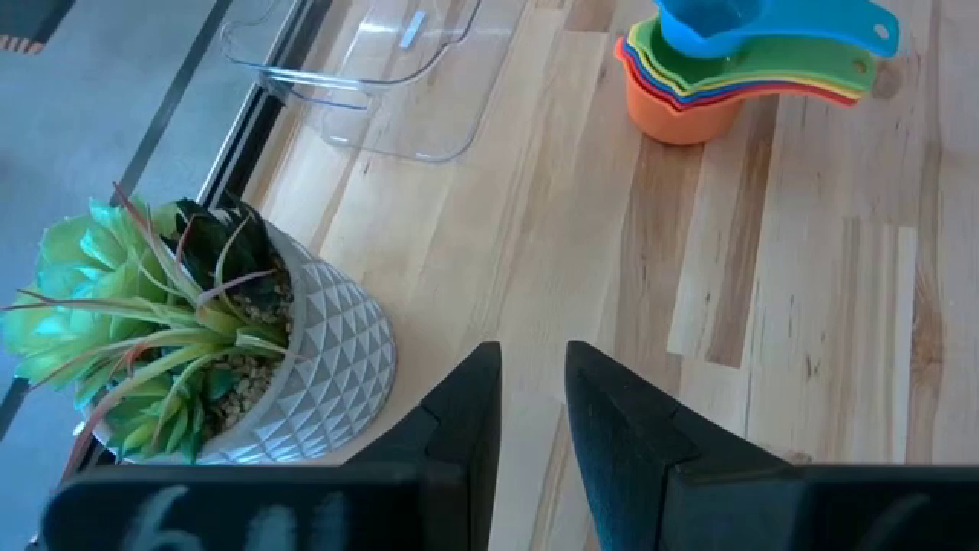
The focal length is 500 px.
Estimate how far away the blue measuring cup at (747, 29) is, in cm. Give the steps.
Physical size: about 12.5 cm
Opposite edges: (663, 29), (898, 29)
Apparent size = 898 - 663 = 235 px
Depth = focal length * physical size / apparent size = 500 * 12.5 / 235 = 26.6 cm
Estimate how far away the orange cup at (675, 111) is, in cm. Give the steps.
Physical size: about 7.3 cm
Opposite edges: (626, 94), (725, 130)
Apparent size = sqrt((725 - 626)^2 + (130 - 94)^2) = 105 px
Depth = focal length * physical size / apparent size = 500 * 7.3 / 105 = 34.8 cm
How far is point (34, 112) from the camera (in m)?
1.872
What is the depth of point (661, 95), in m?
0.310
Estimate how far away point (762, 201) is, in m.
0.333
